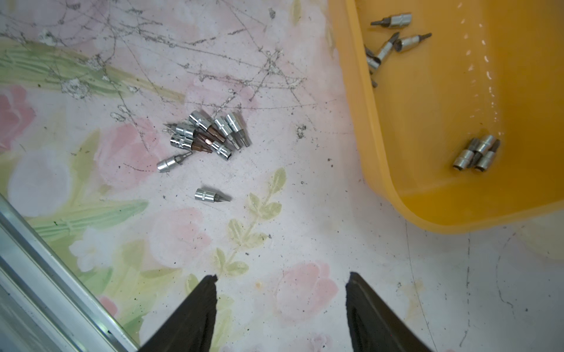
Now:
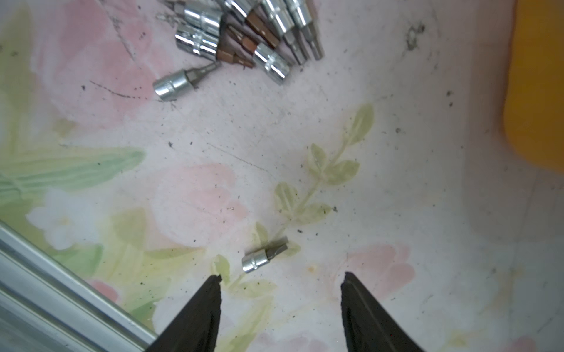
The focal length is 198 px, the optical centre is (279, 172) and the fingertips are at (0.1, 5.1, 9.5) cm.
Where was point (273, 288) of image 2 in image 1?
[230, 302]
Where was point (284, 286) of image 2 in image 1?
[239, 301]
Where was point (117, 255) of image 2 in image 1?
[121, 275]
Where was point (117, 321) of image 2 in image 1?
[112, 334]
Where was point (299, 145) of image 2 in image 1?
[242, 194]
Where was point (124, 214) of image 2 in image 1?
[130, 244]
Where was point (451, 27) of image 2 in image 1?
[320, 126]
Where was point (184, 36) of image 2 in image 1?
[174, 140]
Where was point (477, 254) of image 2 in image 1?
[381, 270]
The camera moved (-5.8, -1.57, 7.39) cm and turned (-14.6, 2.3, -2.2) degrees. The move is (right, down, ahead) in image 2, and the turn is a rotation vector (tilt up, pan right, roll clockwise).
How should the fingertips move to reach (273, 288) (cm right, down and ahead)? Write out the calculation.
Same point in image 1: (230, 302)
Lens distortion: small
Without the rotation = (230, 302) rotated by (14.6, -2.3, 2.2) degrees = (224, 238)
Parallax in y = 238 − 288 = -50 px
Pixels from centre = 238 − 172 = 66 px
Depth = (focal length × move down − pixels from centre × move ahead) / parallax = (198 × (-1.57) − 66 × 7.39) / (-50) = (-310.86 − 487.74) / (-50) = -798.6 / (-50) = 16.0 cm
Right of the camera ≈ -0.5 cm
Down from the camera ≈ 8.8 cm
From the fingertips = (right, down, depth) − fingertips = (-0.5, 8.8, 16.0) − (0.1, 5.1, 9.5) = (-0.6, 3.7, 6.5) cm
Would the fingertips close on that exact spot? no
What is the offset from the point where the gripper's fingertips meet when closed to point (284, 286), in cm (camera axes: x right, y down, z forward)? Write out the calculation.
Same point in image 1: (239, 301)
Lens distortion: small
Without the rotation = (239, 301) rotated by (14.6, -2.3, 2.2) degrees = (232, 237)
Parallax in x = 232 − 284 = -52 px
Pixels from centre = 232 − 279 = -47 px
Depth = (focal length × move right − pixels from centre × move ahead) / parallax = (198 × (-5.8) − (-47) × 7.39) / (-52) = (-1148.4 − (-347.33)) / (-52) = -801.07 / (-52) = 15.4 cm
Right of the camera ≈ 0.4 cm
Down from the camera ≈ 8.4 cm
From the fingertips = (right, down, depth) − fingertips = (0.4, 8.4, 15.4) − (0.1, 5.1, 9.5) = (0.3, 3.3, 5.9) cm
Would the fingertips close on that exact spot? no
